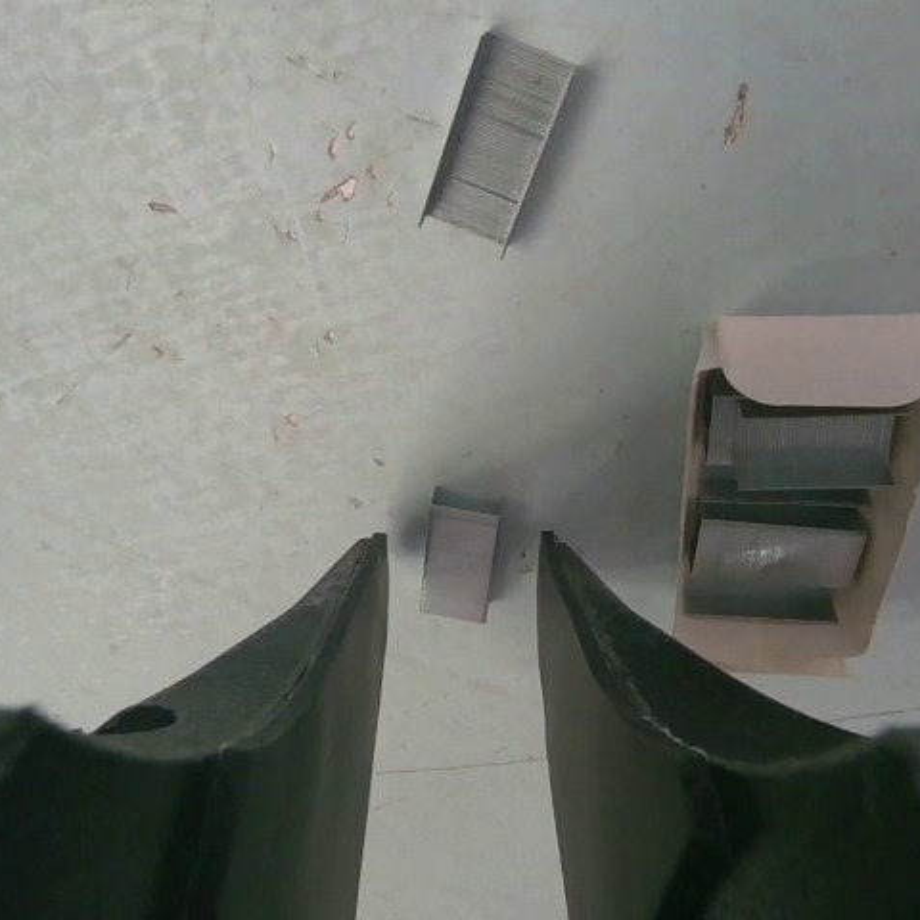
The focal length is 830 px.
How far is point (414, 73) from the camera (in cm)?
11.0
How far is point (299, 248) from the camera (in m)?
0.13
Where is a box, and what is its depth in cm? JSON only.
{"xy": [798, 363], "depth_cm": 10.7}
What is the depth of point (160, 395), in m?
0.15
